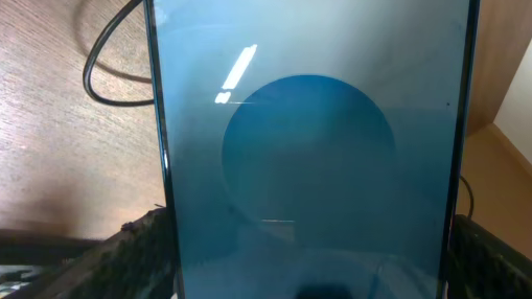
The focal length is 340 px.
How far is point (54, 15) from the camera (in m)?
0.212
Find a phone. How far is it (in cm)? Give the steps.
Pixel: (313, 38)
Endpoints: (158, 123), (464, 123)
Apparent span = 464 - 158 = 306 px
Real span ≈ 7.6 cm
Depth = focal length · real span / apparent span = 340 · 7.6 / 306 = 8.4 cm
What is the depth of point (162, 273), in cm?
8.5
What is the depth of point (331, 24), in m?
0.077
